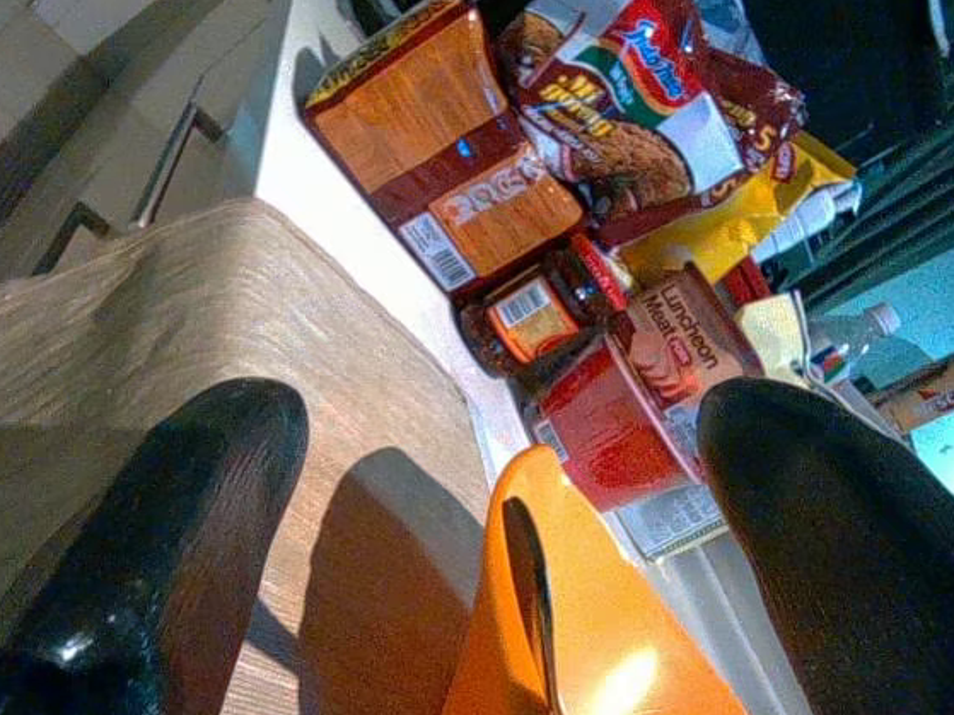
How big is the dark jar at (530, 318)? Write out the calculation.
True size ≈ 11.0 cm
Opposite edges: (474, 356), (610, 267)
Apparent size = √((610 − 474)² + (356 − 267)²) = 163 px
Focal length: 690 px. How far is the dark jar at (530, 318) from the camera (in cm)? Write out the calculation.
Depth = focal length × true size ÷ apparent size = 690 × 11.0 ÷ 163 = 46.6 cm
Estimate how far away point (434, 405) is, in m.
0.351
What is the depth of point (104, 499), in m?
0.068
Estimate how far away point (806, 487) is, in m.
0.077
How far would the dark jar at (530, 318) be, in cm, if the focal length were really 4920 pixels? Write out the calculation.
Depth = focal length × true size ÷ apparent size = 4920 × 11.0 ÷ 163 = 332.0 cm
